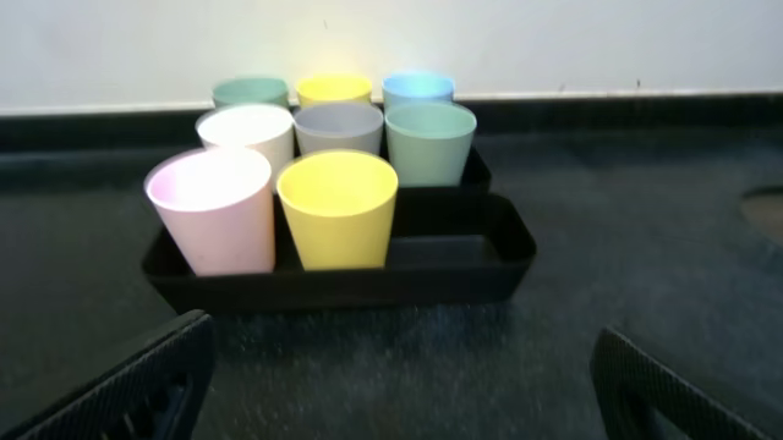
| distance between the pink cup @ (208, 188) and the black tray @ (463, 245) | 20.4 cm |
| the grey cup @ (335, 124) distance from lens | 35.7 cm |
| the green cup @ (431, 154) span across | 6.7 cm |
